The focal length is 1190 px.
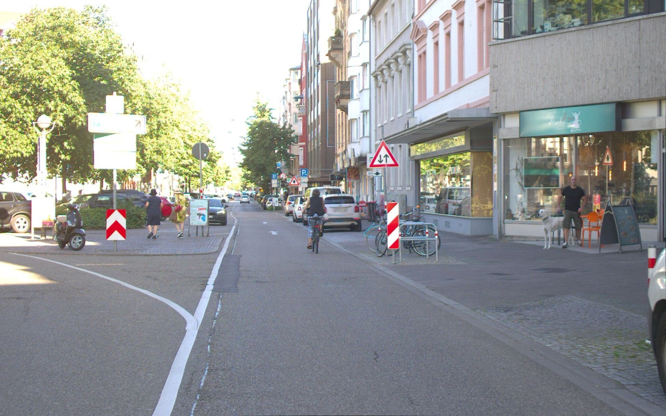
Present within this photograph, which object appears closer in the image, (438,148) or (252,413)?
(252,413)

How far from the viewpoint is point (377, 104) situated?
68866 mm

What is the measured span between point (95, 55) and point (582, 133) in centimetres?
2804

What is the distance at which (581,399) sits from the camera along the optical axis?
28.6ft

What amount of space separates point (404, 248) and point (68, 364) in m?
21.4

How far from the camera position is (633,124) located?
29478 millimetres

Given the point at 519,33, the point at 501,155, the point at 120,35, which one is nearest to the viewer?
the point at 519,33

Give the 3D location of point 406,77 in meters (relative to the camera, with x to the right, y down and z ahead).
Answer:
(3.81, -6.35, 60.28)

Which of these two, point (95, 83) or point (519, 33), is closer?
point (519, 33)

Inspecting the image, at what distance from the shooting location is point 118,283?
62.4 feet

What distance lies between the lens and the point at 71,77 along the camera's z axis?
167ft

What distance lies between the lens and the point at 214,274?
68.9 ft

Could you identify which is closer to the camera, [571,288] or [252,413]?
[252,413]

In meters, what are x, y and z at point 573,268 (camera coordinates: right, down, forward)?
(4.45, 1.18, 21.78)

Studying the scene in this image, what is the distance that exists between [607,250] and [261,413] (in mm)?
19396

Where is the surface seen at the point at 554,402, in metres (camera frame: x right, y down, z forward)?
(1.61, 1.42, 8.55)

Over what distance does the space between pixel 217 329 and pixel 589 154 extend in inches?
903

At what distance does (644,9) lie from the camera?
2993 cm

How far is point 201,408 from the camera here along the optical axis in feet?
27.2

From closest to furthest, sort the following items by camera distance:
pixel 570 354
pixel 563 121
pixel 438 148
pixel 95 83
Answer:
pixel 570 354
pixel 563 121
pixel 438 148
pixel 95 83

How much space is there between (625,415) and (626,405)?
489mm

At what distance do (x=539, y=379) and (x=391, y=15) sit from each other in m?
56.3

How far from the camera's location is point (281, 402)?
8.53 m
